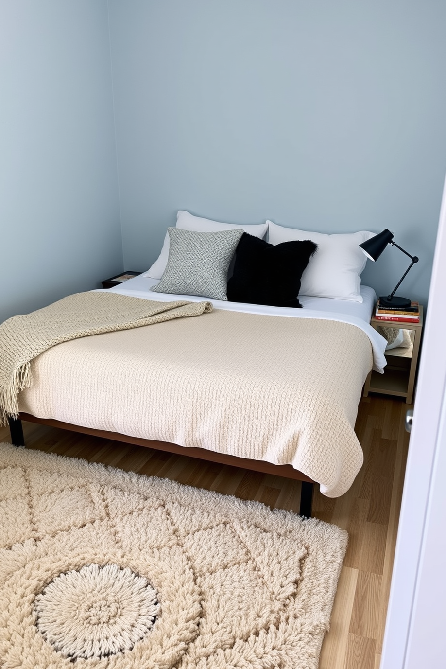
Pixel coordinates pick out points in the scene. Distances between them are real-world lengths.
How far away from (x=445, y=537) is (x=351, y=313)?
2084 mm

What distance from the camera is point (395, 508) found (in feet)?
7.02

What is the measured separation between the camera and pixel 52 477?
228 centimetres

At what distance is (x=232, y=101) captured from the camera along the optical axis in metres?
3.39

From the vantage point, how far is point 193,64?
340 cm

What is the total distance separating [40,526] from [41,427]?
0.87m

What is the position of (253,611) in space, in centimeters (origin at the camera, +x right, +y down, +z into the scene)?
(9, 85, 161)

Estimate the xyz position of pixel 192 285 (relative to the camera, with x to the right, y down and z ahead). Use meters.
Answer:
(-0.18, -0.28, 3.06)

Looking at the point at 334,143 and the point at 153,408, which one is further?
the point at 334,143

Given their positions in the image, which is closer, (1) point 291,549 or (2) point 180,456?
(1) point 291,549

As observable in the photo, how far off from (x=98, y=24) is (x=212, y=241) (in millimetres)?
1625

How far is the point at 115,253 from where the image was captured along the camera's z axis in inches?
154

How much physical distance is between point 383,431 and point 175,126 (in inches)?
92.8

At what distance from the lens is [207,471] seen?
2.37 metres

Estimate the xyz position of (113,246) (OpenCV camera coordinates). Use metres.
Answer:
(-0.80, -0.64, 3.88)

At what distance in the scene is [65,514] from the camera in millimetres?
2046

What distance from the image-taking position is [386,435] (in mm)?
2705

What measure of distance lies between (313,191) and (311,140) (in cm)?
30

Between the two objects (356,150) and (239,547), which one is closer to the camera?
(239,547)

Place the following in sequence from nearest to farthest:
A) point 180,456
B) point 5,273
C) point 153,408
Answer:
point 153,408
point 180,456
point 5,273

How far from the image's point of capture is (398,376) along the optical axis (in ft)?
10.8

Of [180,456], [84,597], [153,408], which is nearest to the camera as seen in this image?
[84,597]

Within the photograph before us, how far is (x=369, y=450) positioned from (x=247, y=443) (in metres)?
0.90
